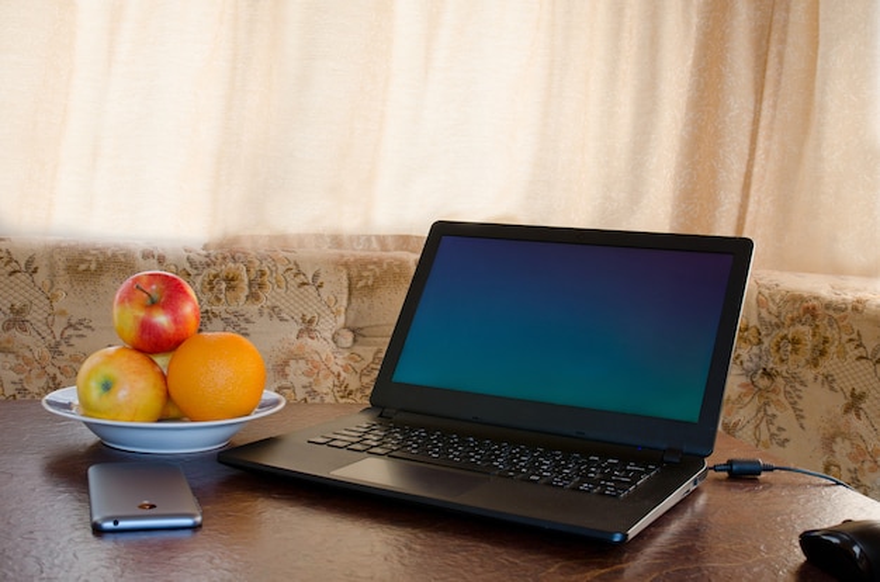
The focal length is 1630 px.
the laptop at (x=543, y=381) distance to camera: 1.4 m.
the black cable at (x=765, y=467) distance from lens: 1.3 m.
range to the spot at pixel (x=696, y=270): 1.4 m.
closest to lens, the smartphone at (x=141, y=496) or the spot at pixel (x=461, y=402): The smartphone at (x=141, y=496).
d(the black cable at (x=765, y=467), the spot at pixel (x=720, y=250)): 0.2 m.
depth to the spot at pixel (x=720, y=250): 1.4 m.
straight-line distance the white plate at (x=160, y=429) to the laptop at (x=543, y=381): 0.3 m.
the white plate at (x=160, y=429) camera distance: 1.3 m.
